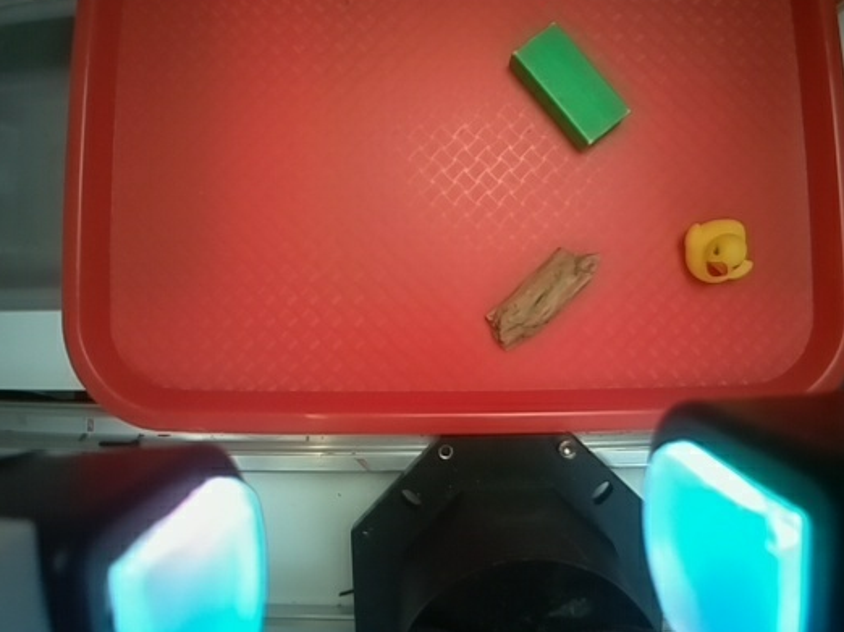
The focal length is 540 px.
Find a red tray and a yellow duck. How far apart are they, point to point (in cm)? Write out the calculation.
Red tray: pixel (290, 165), depth ~ 27.2 cm
Yellow duck: pixel (717, 252), depth ~ 26.5 cm
Difference in the image plane ~ 22.1 cm
Depth difference = 27.2 - 26.5 = 0.7 cm
Distance = sqrt(difference in the image plane**2 + depth difference**2) = sqrt(22.1**2 + 0.7**2) = 22.1 cm
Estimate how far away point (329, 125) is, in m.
0.27
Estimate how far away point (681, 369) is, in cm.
27.7
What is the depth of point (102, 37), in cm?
26.4
